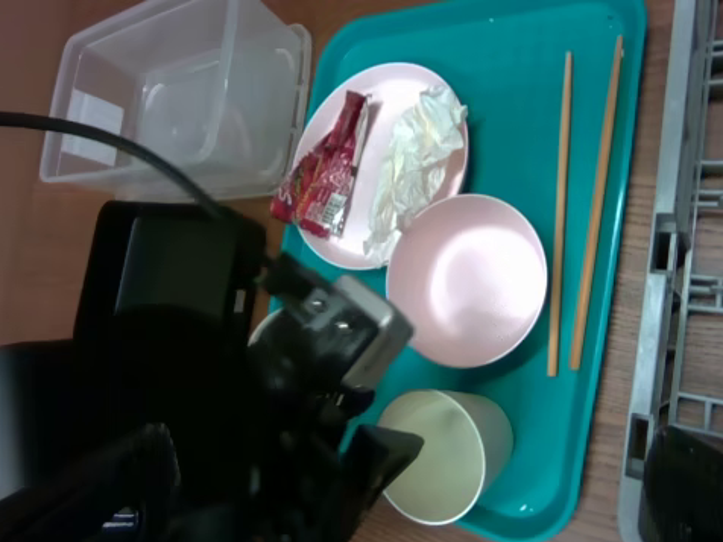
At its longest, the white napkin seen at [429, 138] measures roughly 0.141 m.
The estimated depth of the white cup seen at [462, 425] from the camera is 0.298 m.
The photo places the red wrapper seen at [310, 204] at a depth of 0.453 m.
